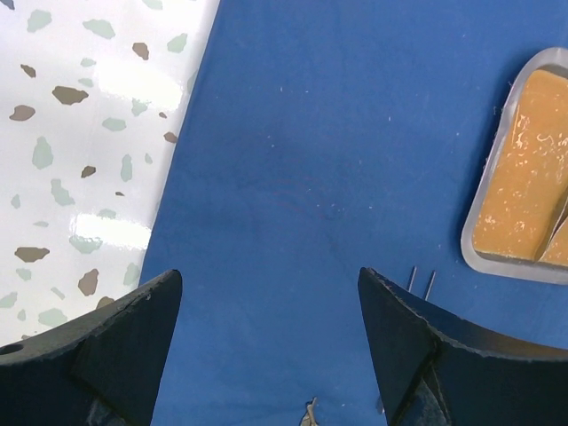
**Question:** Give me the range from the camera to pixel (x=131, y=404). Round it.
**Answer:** 0.10 m

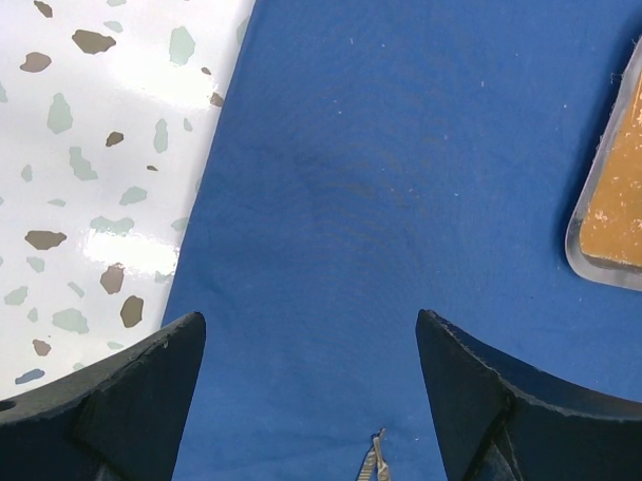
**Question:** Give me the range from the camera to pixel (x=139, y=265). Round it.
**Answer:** 0.24 m

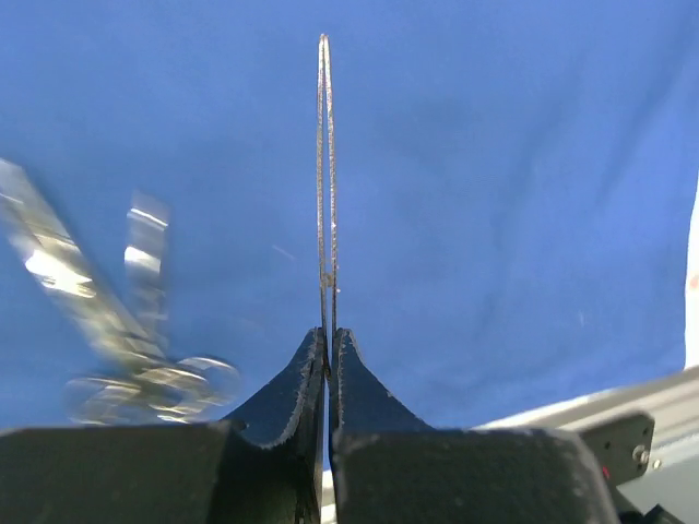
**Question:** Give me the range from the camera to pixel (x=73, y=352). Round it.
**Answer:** 0.21 m

